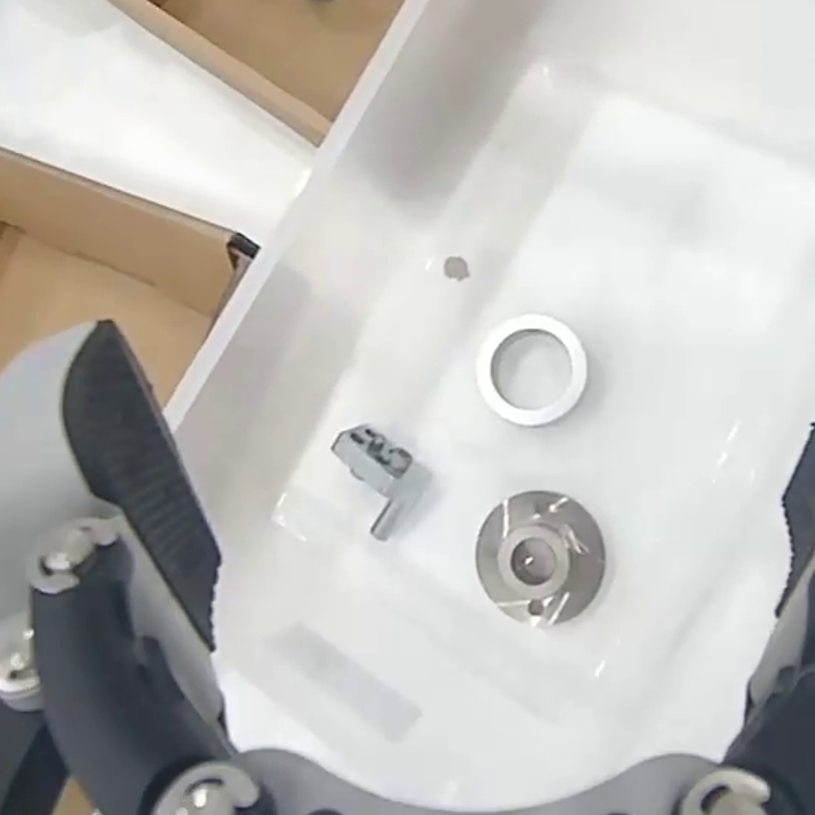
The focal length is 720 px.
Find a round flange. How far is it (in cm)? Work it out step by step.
Pixel: (539, 545)
Opposite edges: (541, 491), (541, 626)
Size in the image = 626 - 491 = 135 px
Physical size: about 5.8 cm
Depth = focal length * physical size / size in the image = 720 * 5.8 / 135 = 30.9 cm
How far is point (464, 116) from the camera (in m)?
0.336
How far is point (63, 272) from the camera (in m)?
0.405
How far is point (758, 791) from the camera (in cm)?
6.2
